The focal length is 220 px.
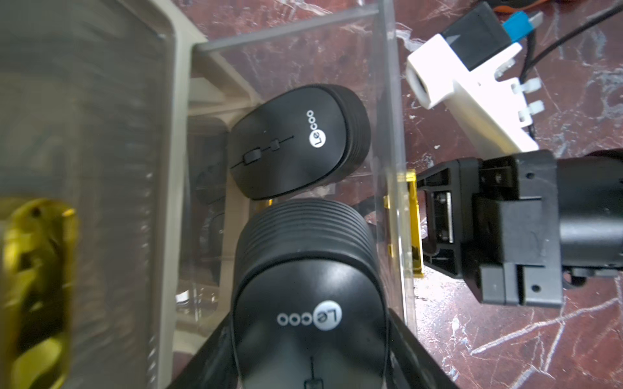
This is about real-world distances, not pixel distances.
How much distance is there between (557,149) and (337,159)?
0.250 m

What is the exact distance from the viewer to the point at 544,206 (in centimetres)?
9.1

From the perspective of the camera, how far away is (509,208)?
0.311 ft

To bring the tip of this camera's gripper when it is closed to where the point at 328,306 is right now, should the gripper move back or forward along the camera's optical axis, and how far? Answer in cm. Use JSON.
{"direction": "back", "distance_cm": 3.0}

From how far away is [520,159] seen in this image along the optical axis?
94mm

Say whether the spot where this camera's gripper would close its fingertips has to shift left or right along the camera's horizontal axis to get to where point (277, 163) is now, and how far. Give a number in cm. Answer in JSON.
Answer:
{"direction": "left", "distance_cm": 2.1}

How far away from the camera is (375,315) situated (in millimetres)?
68

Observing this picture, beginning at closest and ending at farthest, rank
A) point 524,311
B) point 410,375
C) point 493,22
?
point 410,375
point 493,22
point 524,311

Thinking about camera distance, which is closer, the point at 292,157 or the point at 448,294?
the point at 292,157

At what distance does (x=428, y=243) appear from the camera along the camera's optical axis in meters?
0.144

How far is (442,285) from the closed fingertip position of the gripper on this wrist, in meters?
0.206

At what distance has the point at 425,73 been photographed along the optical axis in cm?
13.3

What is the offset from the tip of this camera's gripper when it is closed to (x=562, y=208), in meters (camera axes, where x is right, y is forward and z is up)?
(0.123, 0.011, 0.044)

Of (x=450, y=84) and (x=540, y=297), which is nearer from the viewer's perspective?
(x=540, y=297)

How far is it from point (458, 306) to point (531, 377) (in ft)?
0.317

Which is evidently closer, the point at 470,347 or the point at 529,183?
the point at 529,183

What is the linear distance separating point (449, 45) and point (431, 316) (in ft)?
0.796

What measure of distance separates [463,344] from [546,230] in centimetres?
21.1

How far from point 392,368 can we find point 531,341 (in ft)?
0.898

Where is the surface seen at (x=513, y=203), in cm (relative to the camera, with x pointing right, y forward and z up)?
(8.8, 9.4, -0.4)

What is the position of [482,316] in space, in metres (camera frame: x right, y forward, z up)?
(0.183, 0.232, -0.123)

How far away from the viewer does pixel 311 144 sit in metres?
0.132

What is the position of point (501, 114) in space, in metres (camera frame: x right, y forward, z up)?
(0.106, 0.121, 0.042)

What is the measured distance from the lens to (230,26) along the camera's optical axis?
267 millimetres

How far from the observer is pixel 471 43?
0.405 ft

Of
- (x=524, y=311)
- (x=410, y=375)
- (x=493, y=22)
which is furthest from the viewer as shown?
(x=524, y=311)
